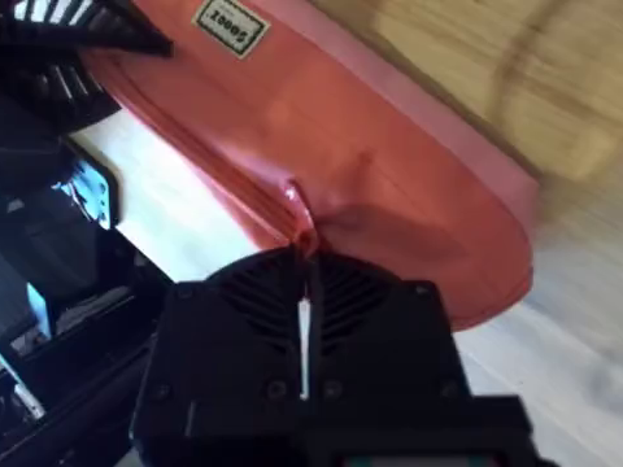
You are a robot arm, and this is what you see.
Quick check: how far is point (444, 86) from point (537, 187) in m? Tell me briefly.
The straight-line distance between point (444, 86) and point (537, 187) is 0.062 metres.
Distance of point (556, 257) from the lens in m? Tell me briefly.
Looking through the camera, point (556, 257) is about 0.222 metres away.
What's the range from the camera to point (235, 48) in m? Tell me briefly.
Point (235, 48) is at a depth of 0.221 metres.
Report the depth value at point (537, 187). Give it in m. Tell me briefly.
Point (537, 187) is at a depth of 0.211 metres.
